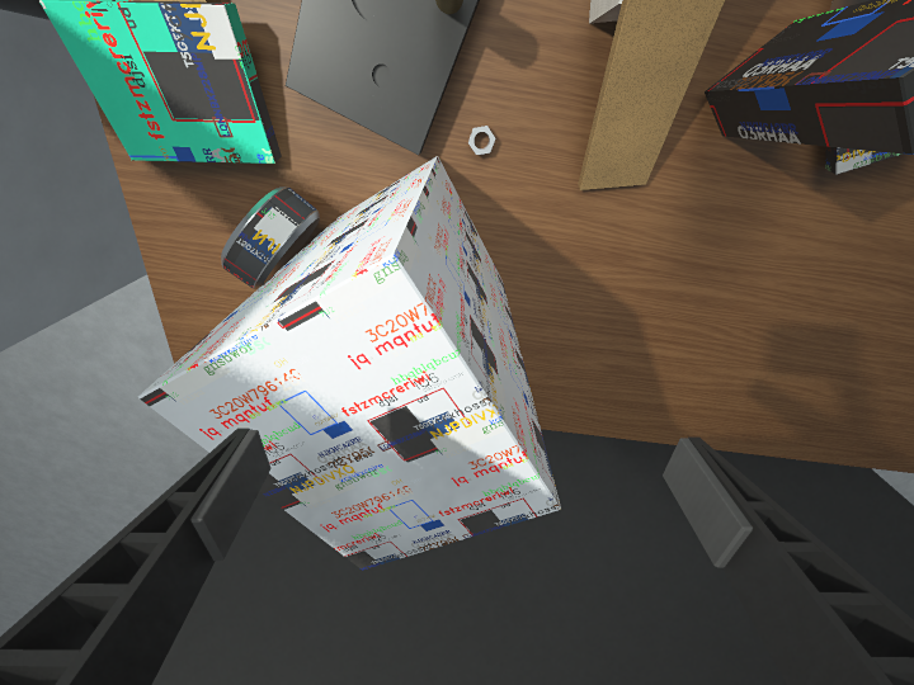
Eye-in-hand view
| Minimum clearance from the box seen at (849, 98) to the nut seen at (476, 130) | 16.4 centimetres |
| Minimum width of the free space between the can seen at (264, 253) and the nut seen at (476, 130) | 13.5 centimetres |
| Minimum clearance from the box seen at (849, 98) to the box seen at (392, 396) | 20.4 centimetres |
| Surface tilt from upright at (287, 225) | 40 degrees |
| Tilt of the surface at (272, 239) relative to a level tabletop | 29 degrees |
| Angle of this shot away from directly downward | 32 degrees |
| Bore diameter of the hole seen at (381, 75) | 1.4 centimetres |
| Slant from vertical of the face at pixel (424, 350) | 90 degrees |
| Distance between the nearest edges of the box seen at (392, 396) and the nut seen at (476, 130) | 2.7 centimetres |
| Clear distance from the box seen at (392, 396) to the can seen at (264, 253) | 1.0 centimetres |
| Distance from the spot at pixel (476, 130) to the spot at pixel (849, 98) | 21.7 centimetres |
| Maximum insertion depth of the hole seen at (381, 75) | 0.3 centimetres |
